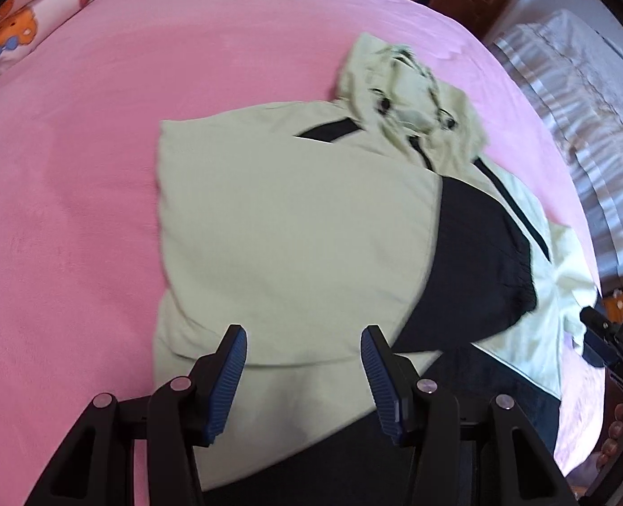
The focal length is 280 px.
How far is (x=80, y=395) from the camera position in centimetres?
14.2

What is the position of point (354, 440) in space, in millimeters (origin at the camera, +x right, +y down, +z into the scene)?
(36, 147, 180)

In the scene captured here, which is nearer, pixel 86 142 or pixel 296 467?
pixel 296 467

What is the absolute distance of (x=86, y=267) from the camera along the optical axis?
0.595 ft

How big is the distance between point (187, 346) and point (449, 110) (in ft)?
1.492

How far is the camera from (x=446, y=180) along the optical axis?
0.299 metres

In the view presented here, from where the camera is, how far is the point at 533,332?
0.893 feet

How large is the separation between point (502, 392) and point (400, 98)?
0.398 m

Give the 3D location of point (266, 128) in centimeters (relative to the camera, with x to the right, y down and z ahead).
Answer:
(-4.5, -12.8, 26.1)

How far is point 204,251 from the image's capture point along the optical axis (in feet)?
0.653

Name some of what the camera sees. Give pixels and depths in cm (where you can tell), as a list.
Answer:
- cartoon-print pillow (10, 44)
- pink bed (55, 228)
- black elastic cuff (525, 276): 29.5 cm

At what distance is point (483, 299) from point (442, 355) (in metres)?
0.089

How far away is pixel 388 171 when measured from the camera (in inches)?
11.02

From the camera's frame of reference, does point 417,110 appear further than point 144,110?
Yes

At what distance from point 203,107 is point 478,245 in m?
0.354

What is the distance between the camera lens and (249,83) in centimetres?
30.0

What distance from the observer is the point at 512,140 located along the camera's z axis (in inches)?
17.18

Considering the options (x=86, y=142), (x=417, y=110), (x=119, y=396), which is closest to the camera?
(x=119, y=396)
